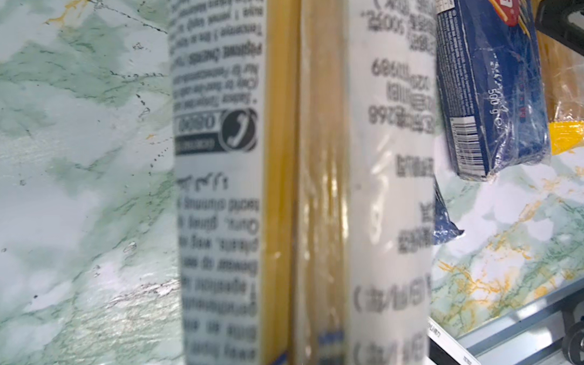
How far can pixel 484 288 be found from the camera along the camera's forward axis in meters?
0.293

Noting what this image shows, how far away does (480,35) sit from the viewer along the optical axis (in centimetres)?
21.8

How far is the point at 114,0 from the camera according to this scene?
194 mm

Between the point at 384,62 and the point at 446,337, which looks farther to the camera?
the point at 446,337

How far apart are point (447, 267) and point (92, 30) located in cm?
27.8

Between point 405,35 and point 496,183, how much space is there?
269mm

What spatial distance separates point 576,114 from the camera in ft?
0.848

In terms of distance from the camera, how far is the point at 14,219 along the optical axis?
0.649 ft

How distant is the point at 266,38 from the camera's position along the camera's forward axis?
0.058m

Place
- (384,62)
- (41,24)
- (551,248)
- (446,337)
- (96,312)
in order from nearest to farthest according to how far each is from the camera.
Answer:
(384,62), (41,24), (96,312), (446,337), (551,248)

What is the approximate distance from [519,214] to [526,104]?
10.2cm

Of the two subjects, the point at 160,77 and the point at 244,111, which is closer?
the point at 244,111

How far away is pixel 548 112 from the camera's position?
0.262 m

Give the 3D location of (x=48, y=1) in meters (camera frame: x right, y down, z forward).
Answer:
(-0.129, -0.090, 0.185)

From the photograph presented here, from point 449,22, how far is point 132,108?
20.6 centimetres

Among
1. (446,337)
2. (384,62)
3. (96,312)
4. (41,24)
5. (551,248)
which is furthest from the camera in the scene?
(551,248)

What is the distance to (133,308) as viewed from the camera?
8.71 inches

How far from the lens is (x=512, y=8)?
0.217 m

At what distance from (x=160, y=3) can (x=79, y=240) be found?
13.1 centimetres

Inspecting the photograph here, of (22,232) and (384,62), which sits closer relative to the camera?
(384,62)

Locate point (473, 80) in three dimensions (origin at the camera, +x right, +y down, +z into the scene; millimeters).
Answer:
(120, -64, 227)

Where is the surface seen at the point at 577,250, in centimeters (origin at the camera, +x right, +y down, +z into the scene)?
(25.0, 5.4, 32.0)

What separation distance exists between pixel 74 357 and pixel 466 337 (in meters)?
0.261
